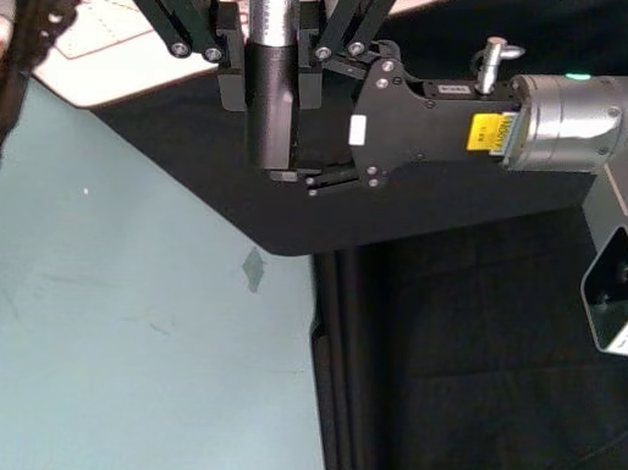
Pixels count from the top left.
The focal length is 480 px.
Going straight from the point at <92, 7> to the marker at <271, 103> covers 275 mm.
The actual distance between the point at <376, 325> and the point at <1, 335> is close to 654 mm.
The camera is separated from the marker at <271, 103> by 160 mm.
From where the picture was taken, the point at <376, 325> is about 889 mm away.
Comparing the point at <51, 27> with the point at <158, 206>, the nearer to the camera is the point at <51, 27>.
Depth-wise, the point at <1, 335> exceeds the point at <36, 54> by 69 mm.
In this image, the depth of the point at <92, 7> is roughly 351 mm.
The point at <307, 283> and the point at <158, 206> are 412 mm apart.
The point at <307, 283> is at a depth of 897 mm.
